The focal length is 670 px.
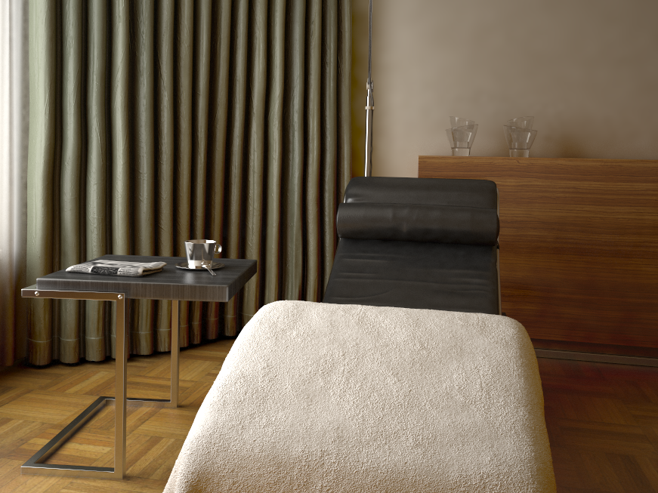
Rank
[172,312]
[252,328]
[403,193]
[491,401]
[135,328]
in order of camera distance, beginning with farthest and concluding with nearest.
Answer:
[135,328]
[403,193]
[172,312]
[252,328]
[491,401]

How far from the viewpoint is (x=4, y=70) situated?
8.02 feet

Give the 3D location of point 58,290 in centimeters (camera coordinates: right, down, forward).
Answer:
(-71, 11, 173)

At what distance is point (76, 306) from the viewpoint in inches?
106

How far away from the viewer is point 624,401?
253 centimetres

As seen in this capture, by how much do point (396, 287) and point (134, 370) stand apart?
115 cm

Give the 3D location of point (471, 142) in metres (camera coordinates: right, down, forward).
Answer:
(0.67, -0.49, 3.15)

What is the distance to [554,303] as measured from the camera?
119 inches

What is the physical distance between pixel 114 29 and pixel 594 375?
2431 mm

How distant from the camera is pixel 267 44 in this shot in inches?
124

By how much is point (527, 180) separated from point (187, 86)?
5.11 feet

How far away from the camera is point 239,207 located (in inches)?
123

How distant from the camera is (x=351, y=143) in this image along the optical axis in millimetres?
3566

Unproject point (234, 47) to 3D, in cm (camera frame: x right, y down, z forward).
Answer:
(-44, -92, 301)

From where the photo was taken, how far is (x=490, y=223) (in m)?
2.30

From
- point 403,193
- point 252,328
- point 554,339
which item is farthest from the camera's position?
point 554,339

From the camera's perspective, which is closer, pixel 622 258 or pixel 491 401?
pixel 491 401

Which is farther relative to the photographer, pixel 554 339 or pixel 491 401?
pixel 554 339

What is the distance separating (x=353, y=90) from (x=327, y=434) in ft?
8.69

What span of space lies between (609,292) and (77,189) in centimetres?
230

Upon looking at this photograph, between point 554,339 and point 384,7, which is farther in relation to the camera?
point 384,7

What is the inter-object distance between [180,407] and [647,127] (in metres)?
2.54

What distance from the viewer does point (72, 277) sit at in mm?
1783
